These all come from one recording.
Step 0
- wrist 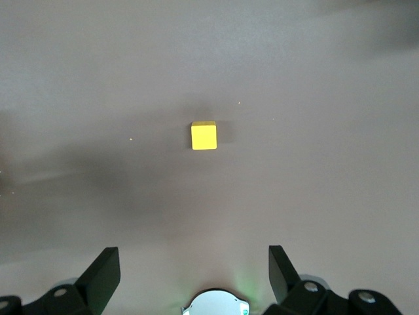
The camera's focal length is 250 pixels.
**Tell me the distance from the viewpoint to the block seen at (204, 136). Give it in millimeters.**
506

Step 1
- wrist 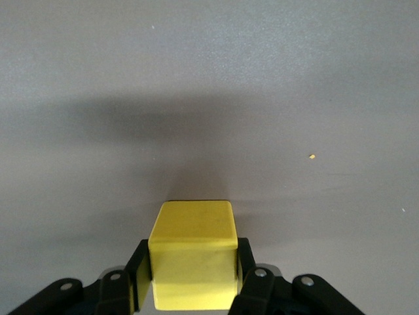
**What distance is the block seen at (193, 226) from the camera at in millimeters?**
149

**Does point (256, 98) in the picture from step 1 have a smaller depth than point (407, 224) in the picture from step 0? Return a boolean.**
true

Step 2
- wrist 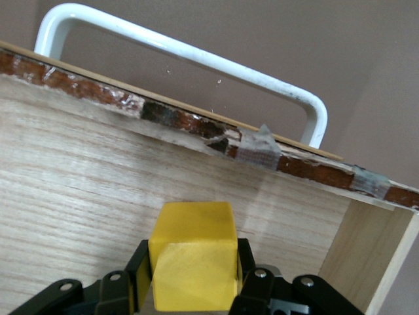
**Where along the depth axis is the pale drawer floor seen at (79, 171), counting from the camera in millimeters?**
165

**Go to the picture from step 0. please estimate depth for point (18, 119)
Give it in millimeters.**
535

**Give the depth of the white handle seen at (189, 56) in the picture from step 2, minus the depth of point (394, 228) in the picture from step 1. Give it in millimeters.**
-51

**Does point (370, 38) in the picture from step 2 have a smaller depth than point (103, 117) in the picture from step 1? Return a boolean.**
false

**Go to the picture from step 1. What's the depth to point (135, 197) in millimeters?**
180

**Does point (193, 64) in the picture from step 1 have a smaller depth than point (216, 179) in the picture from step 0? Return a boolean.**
true

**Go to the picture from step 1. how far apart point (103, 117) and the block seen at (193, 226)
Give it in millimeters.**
91

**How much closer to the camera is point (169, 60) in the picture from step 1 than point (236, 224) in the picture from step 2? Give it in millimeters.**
35

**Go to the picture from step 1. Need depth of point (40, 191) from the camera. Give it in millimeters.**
180

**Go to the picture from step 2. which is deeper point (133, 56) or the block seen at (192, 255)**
point (133, 56)

